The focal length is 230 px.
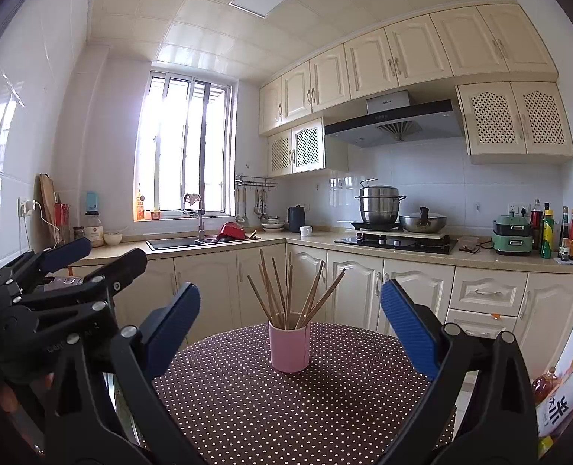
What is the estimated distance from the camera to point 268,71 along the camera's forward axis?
71.73 inches

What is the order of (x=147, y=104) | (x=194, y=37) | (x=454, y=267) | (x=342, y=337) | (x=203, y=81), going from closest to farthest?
(x=342, y=337), (x=454, y=267), (x=194, y=37), (x=147, y=104), (x=203, y=81)

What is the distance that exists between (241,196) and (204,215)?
0.406 m

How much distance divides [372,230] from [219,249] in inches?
38.13

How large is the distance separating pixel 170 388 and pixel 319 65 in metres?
2.086

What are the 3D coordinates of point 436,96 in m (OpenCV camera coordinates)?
(0.961, -0.852, 1.038)

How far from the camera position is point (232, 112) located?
2.023 m

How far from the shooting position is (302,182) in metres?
2.380

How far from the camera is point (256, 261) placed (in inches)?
63.46

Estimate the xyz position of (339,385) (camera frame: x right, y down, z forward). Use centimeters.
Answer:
(9.7, 29.4, 35.8)

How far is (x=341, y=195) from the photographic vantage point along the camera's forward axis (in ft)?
6.704

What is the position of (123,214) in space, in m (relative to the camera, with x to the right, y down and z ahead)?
(-1.244, -0.114, 1.421)

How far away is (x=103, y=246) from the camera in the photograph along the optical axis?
120.4cm

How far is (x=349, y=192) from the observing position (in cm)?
196.2

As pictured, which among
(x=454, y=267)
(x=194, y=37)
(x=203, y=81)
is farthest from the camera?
(x=203, y=81)

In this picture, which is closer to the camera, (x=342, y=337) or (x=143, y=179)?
(x=342, y=337)

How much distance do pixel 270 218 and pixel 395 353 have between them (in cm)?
186.2

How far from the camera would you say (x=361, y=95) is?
1.272m

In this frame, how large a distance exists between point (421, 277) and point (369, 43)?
1.554 m

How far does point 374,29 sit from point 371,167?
1.144 meters

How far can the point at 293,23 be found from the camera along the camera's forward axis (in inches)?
43.58

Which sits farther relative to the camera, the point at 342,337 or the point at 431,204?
the point at 431,204

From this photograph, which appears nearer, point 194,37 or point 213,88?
point 194,37
